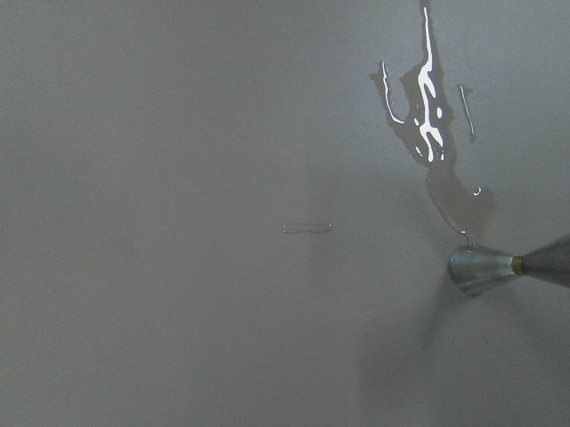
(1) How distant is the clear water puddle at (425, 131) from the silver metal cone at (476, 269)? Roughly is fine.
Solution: 0.12 metres or so.
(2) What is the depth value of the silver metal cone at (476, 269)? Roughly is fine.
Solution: Depth: 0.33 metres.
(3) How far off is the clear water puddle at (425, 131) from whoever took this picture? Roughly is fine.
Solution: I'd say 0.34 metres.
